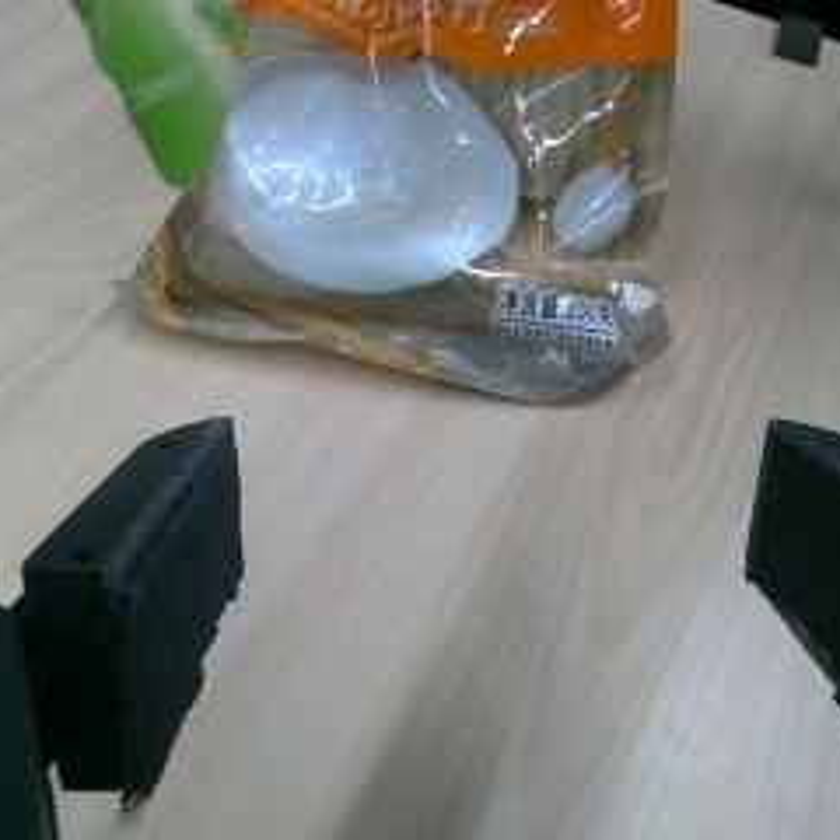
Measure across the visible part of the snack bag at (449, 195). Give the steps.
Real size ≈ 13.1 cm
Edges: (190, 187), (659, 203)
Size in the image = √((659 − 190)² + (203 − 187)²) = 469 px
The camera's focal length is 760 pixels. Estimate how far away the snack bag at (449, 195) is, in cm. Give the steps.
Depth = focal length × real size / size in the image = 760 × 13.1 / 469 = 21.2 cm
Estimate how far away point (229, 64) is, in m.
0.264
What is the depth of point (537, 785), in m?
0.150
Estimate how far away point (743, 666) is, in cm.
17.0
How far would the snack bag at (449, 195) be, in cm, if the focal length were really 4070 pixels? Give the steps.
Depth = focal length × real size / size in the image = 4070 × 13.1 / 469 = 113.7 cm
